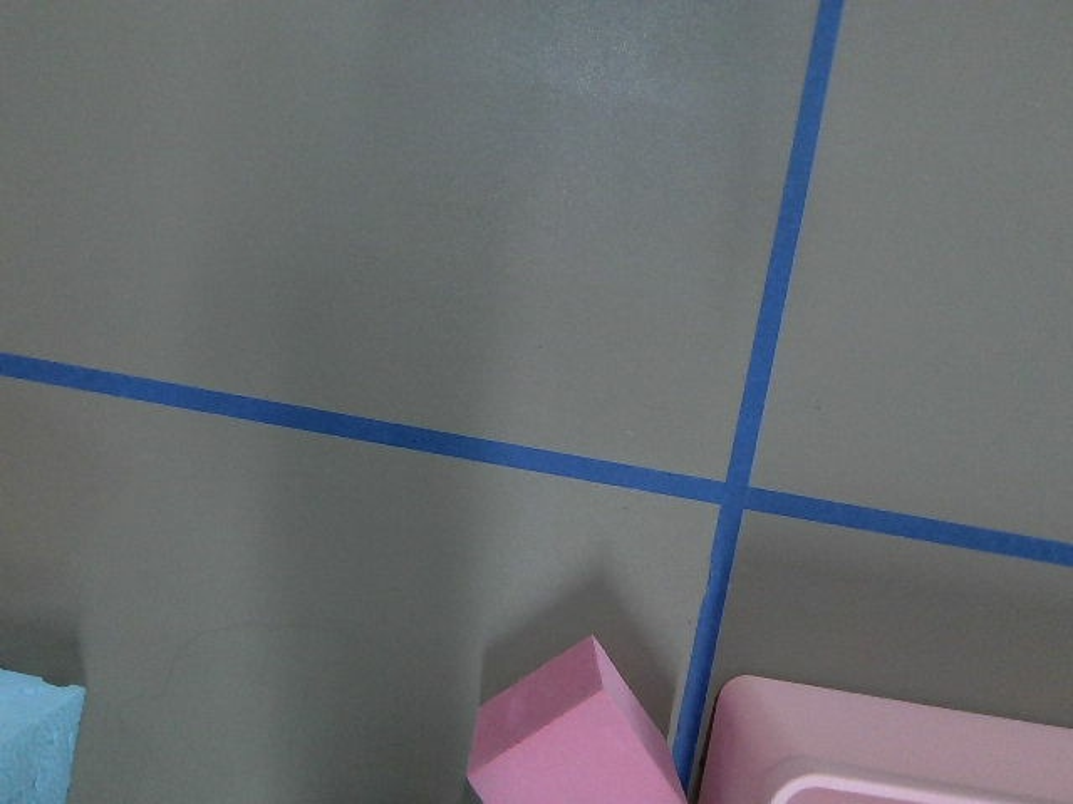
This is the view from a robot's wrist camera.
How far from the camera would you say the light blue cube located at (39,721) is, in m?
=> 0.310 m
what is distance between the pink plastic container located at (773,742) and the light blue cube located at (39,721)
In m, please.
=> 0.286 m
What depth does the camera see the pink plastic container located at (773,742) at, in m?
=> 0.268 m
